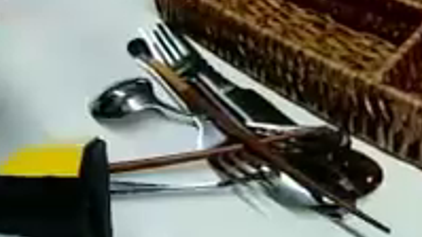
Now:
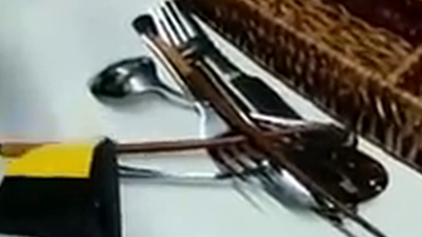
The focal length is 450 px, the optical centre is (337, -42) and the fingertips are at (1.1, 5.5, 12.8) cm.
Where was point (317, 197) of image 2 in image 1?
[316, 196]
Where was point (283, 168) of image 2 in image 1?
[281, 171]
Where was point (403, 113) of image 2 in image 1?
[391, 108]
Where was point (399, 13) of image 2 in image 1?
[381, 16]
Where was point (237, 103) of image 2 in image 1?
[232, 114]
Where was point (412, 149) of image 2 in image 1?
[403, 143]
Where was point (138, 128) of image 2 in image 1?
[138, 145]
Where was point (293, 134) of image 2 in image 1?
[288, 139]
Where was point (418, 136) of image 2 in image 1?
[408, 130]
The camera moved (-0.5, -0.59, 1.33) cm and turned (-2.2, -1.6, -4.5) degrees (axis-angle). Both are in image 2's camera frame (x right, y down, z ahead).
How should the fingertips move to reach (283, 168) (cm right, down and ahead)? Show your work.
Same point in image 1: (281, 171)
Lens distortion: noticeable, but triangulation still works here
Without the rotation = (281, 171) rotated by (2.2, 1.6, 4.5) degrees = (279, 145)
Disparity in y = 145 - 168 = -23 px
Pixels from centre = 145 - (-42) = 187 px
Depth = (focal length * move down - pixels from centre * move ahead) / disparity = (450 * (-0.59) - 187 * 1.33) / (-23) = (-265.5 - 248.71) / (-23) = -514.21 / (-23) = 22.4 cm
Right of the camera ≈ -3.0 cm
Down from the camera ≈ 11.5 cm
From the fingertips = (right, down, depth) - fingertips = (-3.0, 11.5, 22.4) - (1.1, 5.5, 12.8) = (-4.1, 6.0, 9.6) cm
Between the fingers? no
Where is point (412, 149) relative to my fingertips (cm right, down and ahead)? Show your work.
Same point in image 1: (403, 143)
Lens distortion: too large to triangulate
Depth by eye ≈ 22.7 cm
Right of the camera ≈ 4.1 cm
Down from the camera ≈ 10.5 cm
From the fingertips = (right, down, depth) - fingertips = (4.1, 10.5, 22.7) - (1.1, 5.5, 12.8) = (3.0, 5.0, 9.9) cm
Between the fingers? no
